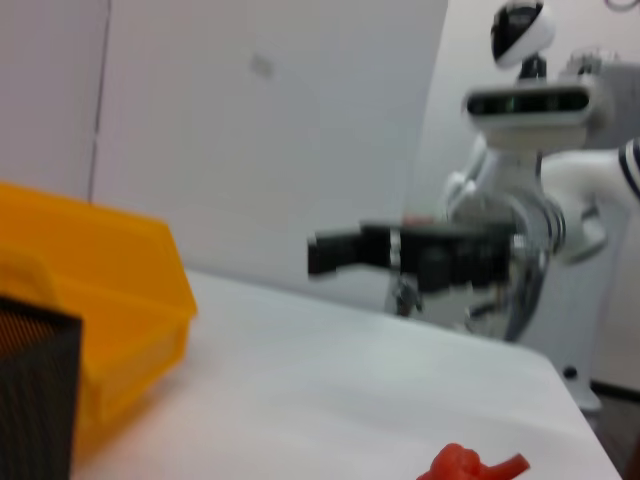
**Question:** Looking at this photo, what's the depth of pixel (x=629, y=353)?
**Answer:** Roughly 2.888 m from the viewpoint.

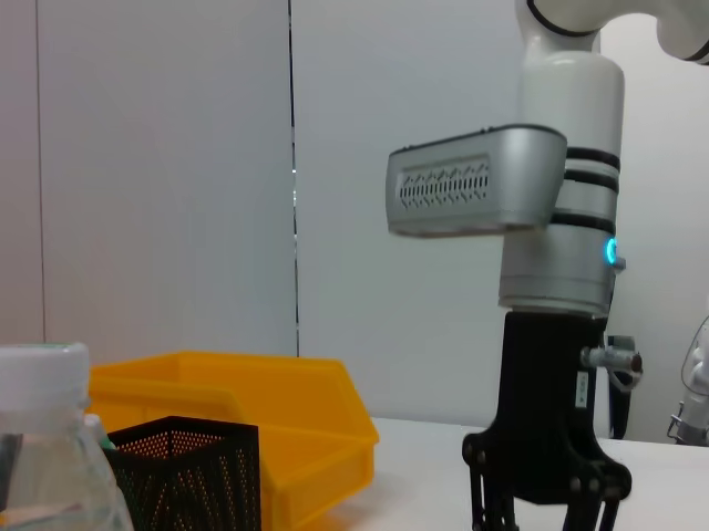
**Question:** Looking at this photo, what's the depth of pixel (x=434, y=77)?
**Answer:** Roughly 0.846 m from the viewpoint.

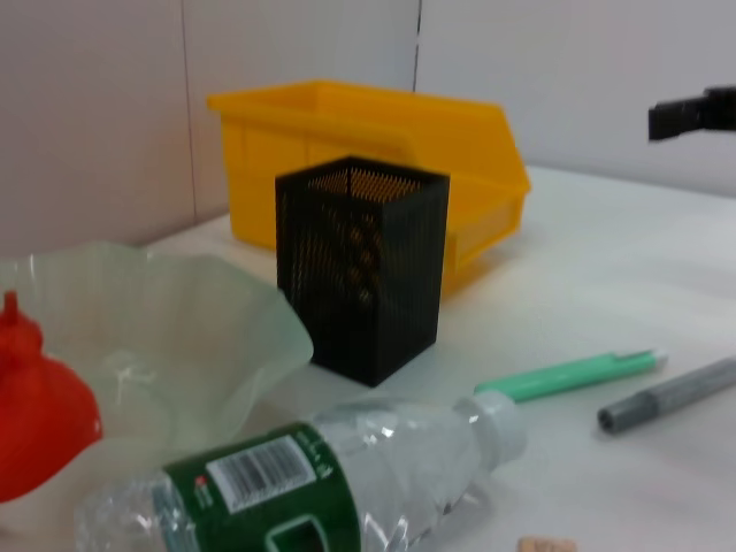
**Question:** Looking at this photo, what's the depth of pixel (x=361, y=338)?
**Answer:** Roughly 0.379 m from the viewpoint.

